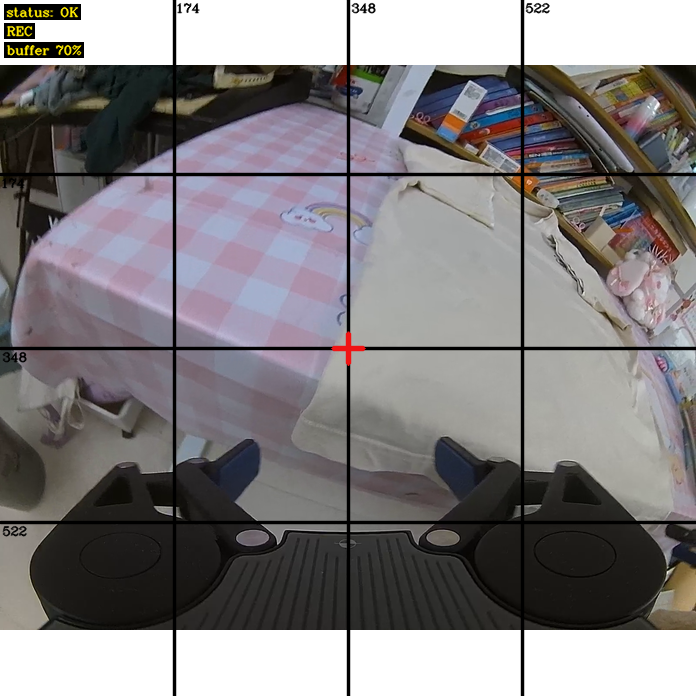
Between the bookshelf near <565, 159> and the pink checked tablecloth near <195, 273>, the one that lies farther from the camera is the bookshelf.
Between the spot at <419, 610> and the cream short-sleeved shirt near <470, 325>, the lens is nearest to the spot at <419, 610>.
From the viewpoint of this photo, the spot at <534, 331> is 10.8 inches away.
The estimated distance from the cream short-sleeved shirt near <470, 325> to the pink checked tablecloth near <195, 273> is 7.7 inches.
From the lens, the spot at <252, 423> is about 8.2 inches away.
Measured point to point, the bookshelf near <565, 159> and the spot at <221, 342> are 31.2 inches apart.
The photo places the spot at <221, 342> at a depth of 6.2 inches.
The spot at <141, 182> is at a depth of 7.9 inches.
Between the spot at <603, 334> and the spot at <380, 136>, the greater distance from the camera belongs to the spot at <380, 136>.
